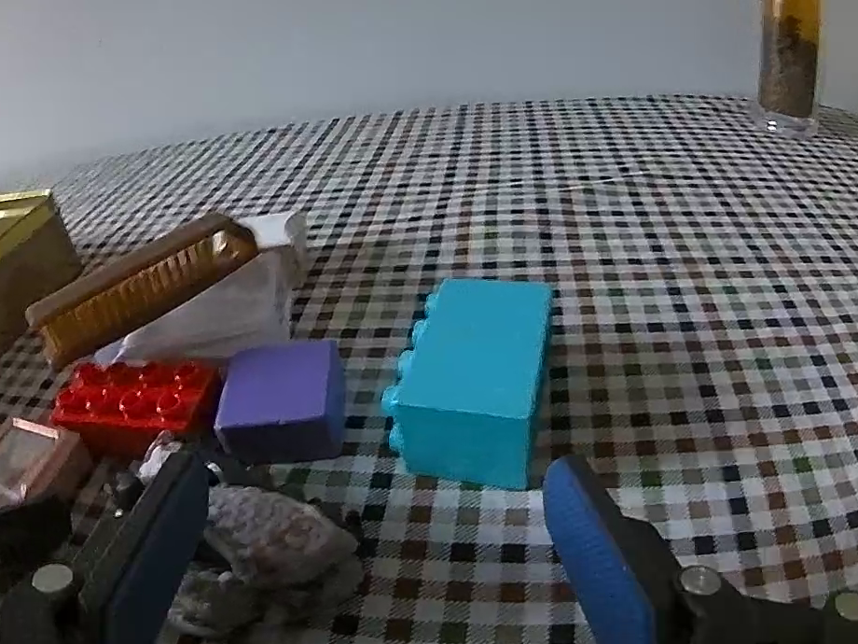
Quick check: the turquoise plastic brick at (462, 403) wider than 0.74 in?
yes
